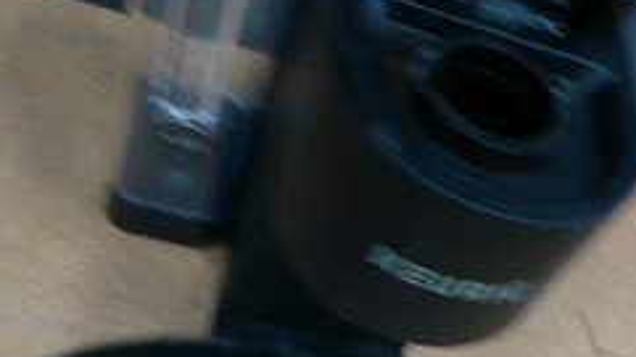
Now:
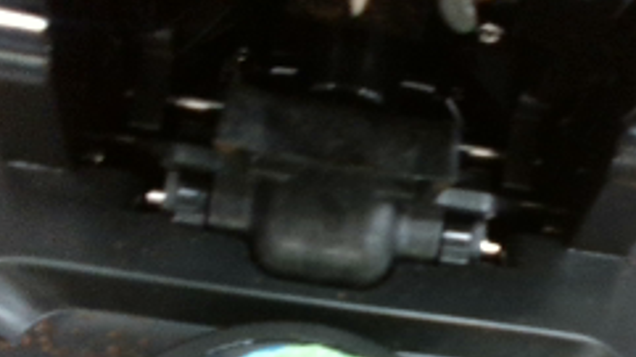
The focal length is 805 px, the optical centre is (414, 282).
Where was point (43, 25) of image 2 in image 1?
out of view
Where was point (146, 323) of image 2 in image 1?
[407, 26]
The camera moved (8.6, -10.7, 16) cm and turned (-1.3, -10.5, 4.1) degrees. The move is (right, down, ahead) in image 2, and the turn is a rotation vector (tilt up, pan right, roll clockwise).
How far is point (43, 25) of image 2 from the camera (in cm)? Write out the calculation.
Same point in image 1: out of view, so can't triangulate
Estimated depth ≈ 11.1 cm
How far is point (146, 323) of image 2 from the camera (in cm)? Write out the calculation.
Same point in image 1: (407, 26)
Lens distortion: small
With the camera's turn undone = (407, 26) rotated by (1.3, 10.5, -4.1) degrees = (537, -2)
Disparity in x = 537 − 146 = 391 px
Pixels from centre = 537 − 414 = 123 px
Depth = (focal length × move right − pixels from centre × move ahead) ÷ disparity = (805 × 8.6 − 123 × 16) ÷ 391 = (6923 − 1968) ÷ 391 = 4955 ÷ 391 = 12.7 cm
